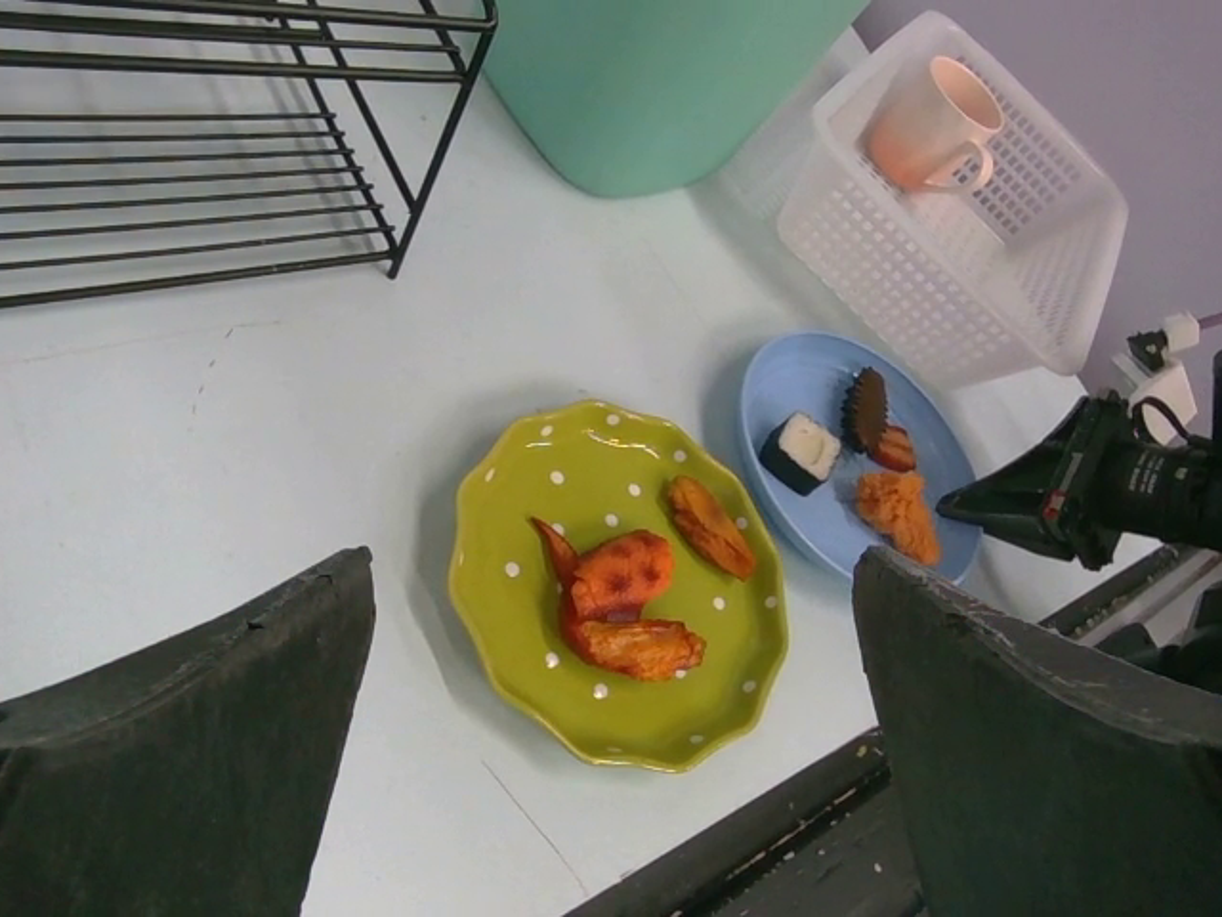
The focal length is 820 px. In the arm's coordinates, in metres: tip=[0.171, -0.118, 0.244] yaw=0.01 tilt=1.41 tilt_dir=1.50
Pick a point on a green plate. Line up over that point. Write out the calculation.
Green plate: pixel (583, 463)
Where the gripper would land: (349, 767)
Error right in the picture: about 0.099 m
Error up in the picture: about 0.166 m
Picture right, in the arm's axes = (cos(yaw), sin(yaw)) = (cos(0.01), sin(0.01)) = (1.000, 0.010)
Picture up, in the arm's axes = (-sin(yaw), cos(yaw)) = (-0.010, 1.000)
Move = error right * picture right + error up * picture up = 0.099 * (1.000, 0.010) + 0.166 * (-0.010, 1.000) = (0.097, 0.167) m
Goal = tip + move = (0.171, -0.118) + (0.097, 0.167) = (0.268, 0.049) m
Length of the move = sqrt(0.097^2 + 0.167^2) = 0.193 m
Lined up to begin with (within 0.02 m)? 0.193 >= 0.02, so no
